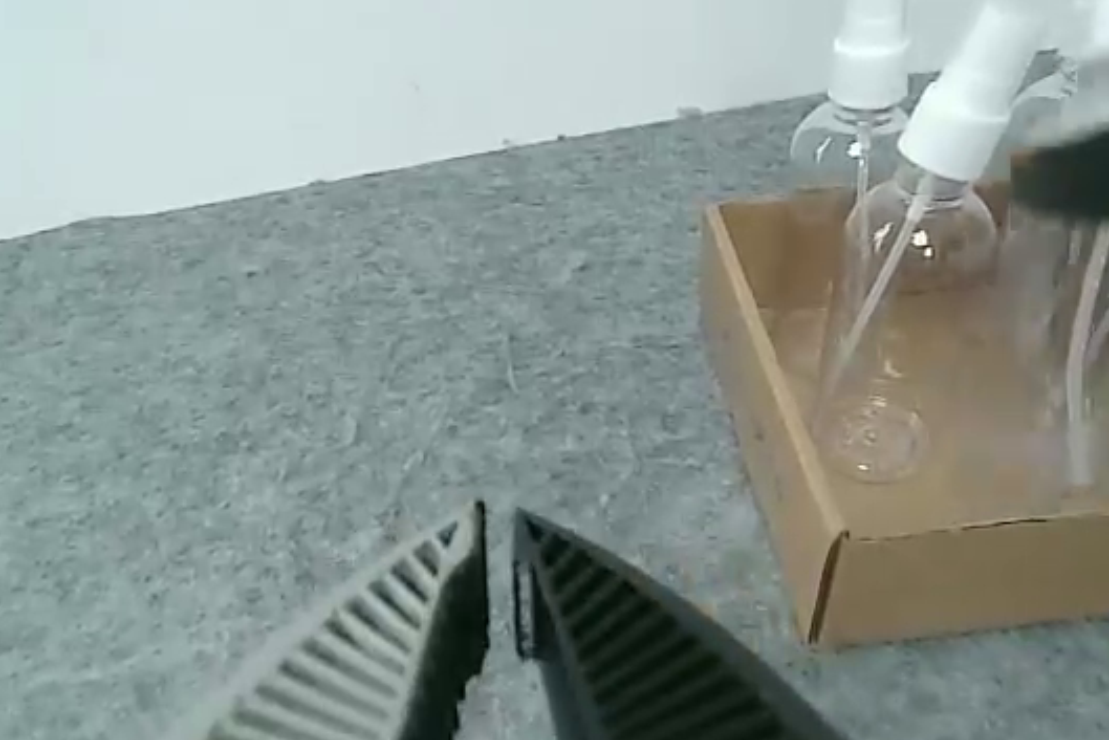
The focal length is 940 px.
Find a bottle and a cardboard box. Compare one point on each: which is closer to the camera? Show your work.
Bottle: at (915, 365), depth ≈ 37.9 cm
Cardboard box: at (923, 554), depth ≈ 25.7 cm
Compare the depths: 25.7 < 37.9
Answer: cardboard box
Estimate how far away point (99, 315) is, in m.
0.429
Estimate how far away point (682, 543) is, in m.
0.318
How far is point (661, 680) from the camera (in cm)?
9.4
